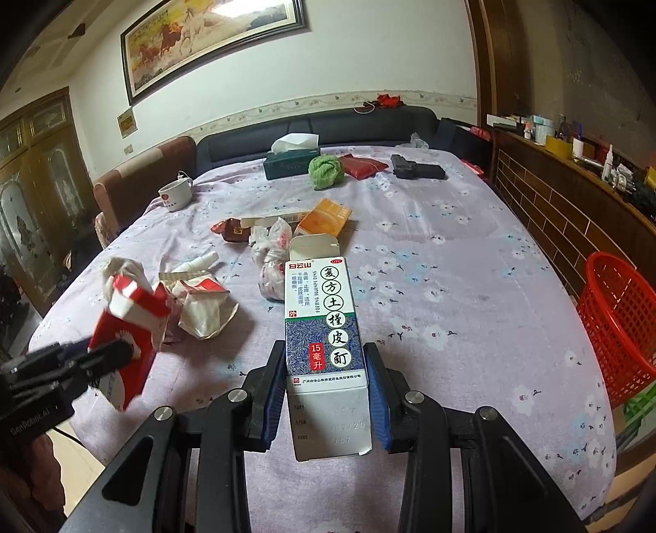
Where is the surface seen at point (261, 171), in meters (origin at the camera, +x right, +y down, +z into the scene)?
(-0.173, -0.315, 0.647)

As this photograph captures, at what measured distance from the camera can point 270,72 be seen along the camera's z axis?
133.7 cm

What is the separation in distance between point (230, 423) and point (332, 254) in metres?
0.110

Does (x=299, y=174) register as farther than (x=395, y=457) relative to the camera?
Yes

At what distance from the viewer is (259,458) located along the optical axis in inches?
5.37

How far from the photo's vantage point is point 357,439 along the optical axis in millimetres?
92

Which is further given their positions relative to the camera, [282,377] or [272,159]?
[272,159]

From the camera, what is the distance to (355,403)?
9.6 cm

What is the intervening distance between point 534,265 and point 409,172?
1.094 ft

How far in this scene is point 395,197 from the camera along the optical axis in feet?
1.332

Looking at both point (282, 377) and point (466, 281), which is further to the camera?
point (466, 281)

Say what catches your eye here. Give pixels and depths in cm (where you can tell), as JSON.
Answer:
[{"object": "blue-and-white medicine box", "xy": [324, 328], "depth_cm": 11.4}, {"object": "table", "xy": [451, 262], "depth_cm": 26.4}, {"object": "red basket", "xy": [619, 324]}]

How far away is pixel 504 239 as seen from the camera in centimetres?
27.9

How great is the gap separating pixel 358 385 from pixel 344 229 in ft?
0.897

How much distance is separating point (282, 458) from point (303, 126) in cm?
170.7

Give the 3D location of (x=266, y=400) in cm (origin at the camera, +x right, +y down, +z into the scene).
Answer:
(-1.9, 3.9, 7.6)

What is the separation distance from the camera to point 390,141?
1.330 meters

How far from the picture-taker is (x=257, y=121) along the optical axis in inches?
63.32
